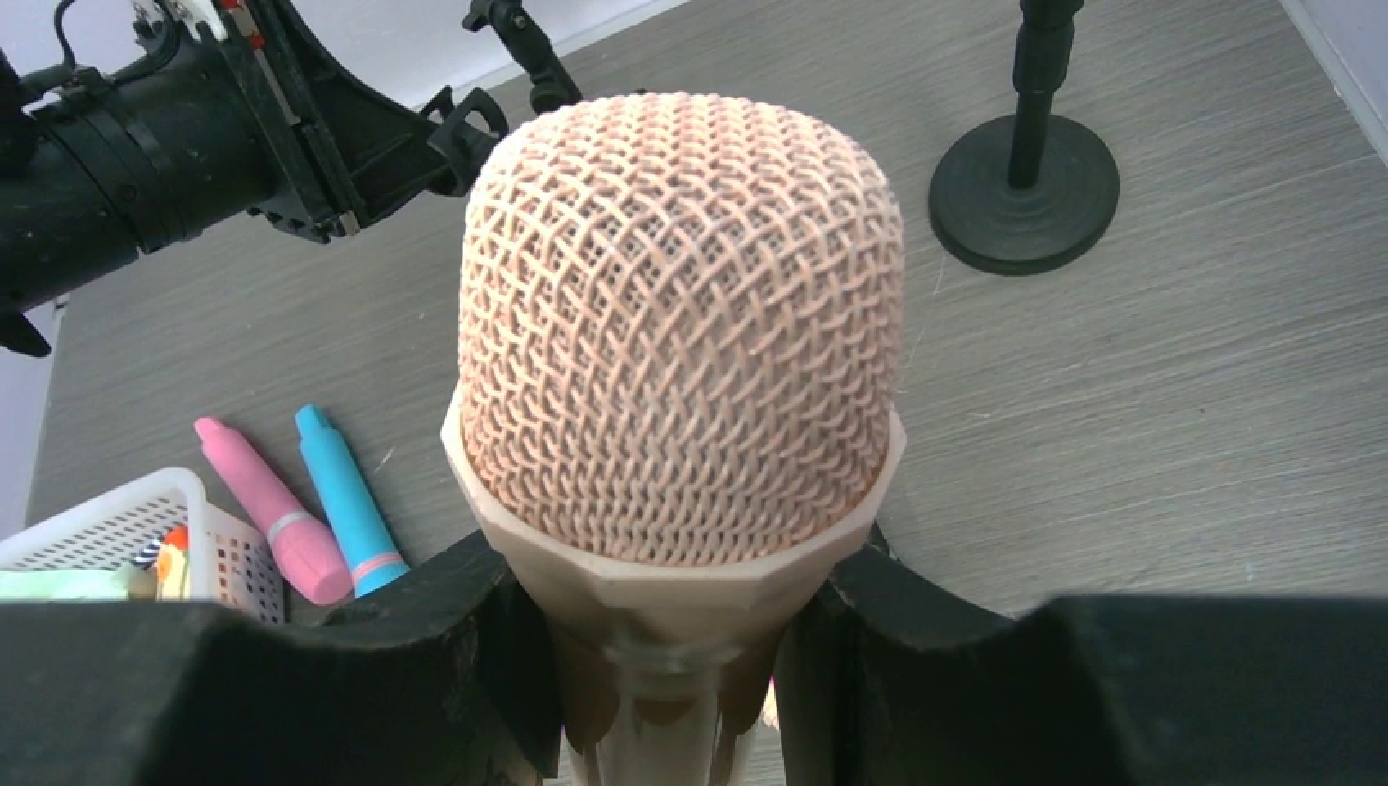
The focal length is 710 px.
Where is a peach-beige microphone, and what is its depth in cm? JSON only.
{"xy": [676, 441], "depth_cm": 6.7}
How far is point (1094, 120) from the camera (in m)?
0.447
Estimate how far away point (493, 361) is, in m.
0.071
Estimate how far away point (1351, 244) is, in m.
0.380
